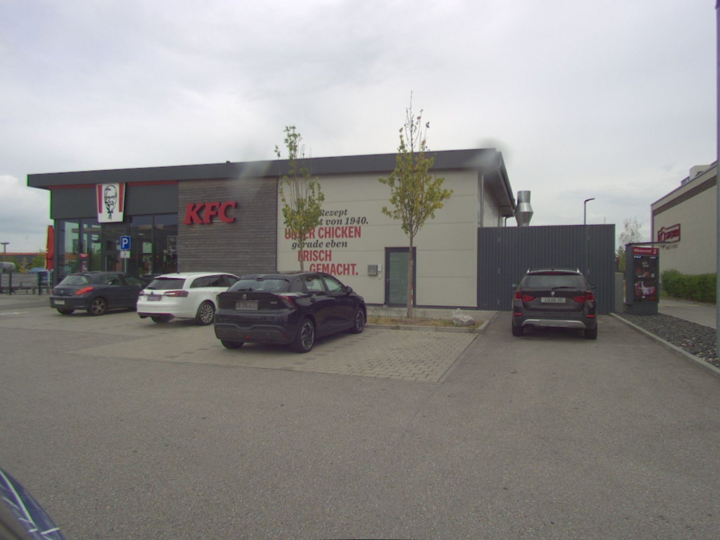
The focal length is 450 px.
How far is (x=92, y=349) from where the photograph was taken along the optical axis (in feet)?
30.0

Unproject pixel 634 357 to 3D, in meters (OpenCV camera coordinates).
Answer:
(4.67, 1.44, 7.53)

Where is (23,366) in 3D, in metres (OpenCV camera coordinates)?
(-5.48, 1.52, 7.46)

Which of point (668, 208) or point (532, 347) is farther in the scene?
point (668, 208)

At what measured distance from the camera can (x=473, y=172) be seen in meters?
16.6

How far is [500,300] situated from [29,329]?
14639mm

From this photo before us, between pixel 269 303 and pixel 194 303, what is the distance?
17.3ft

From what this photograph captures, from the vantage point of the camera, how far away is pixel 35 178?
24848mm

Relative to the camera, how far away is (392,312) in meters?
16.1

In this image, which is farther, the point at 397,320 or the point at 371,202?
the point at 371,202

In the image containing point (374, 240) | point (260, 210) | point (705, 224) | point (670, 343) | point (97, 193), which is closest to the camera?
point (670, 343)

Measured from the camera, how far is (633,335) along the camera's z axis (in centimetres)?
1020

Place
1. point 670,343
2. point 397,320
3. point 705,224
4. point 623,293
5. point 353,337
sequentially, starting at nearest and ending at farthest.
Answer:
point 670,343
point 353,337
point 397,320
point 623,293
point 705,224

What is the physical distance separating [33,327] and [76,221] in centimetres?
1335

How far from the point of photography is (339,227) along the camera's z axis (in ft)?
60.8

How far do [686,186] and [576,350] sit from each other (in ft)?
87.3

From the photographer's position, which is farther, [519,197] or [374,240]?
[519,197]

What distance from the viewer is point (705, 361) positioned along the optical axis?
22.2 ft

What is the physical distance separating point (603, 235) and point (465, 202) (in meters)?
4.81

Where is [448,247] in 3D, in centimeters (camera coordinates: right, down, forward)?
(337, -82, 1690)

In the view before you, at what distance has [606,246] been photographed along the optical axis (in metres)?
15.0

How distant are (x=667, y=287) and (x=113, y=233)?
25512mm

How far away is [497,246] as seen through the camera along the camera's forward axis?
16288mm
